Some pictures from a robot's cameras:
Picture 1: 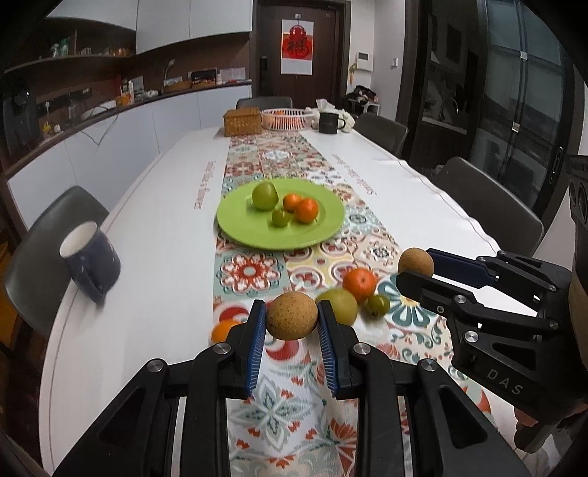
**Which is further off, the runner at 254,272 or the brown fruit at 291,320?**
The runner.

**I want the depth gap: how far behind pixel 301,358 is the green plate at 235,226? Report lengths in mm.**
137mm.

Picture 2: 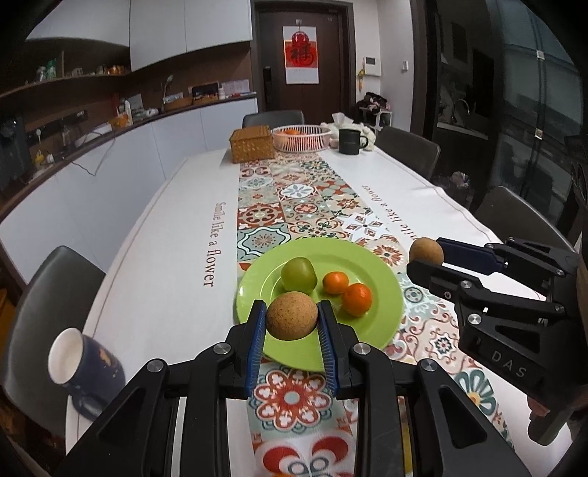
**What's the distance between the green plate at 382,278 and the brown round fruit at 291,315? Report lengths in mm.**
233mm.

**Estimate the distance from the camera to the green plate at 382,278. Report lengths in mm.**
300mm.

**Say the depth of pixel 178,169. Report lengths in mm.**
820mm.

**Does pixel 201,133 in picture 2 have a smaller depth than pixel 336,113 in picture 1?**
No.

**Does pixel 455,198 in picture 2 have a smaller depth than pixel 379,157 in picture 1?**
No.

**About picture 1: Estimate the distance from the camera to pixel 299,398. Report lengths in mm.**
181mm.

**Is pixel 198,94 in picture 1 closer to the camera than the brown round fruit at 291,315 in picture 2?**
No.

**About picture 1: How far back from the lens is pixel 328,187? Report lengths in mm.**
491mm.

